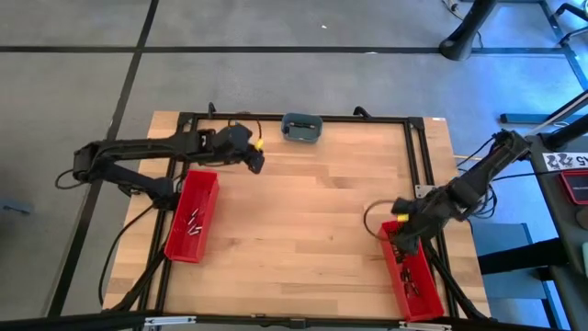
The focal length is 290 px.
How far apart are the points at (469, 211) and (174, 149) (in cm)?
70.3
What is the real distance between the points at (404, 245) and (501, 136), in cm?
38.6
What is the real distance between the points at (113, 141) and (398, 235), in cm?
73.0
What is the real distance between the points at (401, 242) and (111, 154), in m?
0.718
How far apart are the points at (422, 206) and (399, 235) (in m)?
0.101
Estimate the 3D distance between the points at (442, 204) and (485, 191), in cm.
9.7
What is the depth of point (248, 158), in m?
0.845
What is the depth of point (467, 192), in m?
0.660
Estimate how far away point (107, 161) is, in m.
0.676
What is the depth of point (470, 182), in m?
0.671
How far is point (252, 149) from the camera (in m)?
0.869
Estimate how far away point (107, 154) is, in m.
0.661
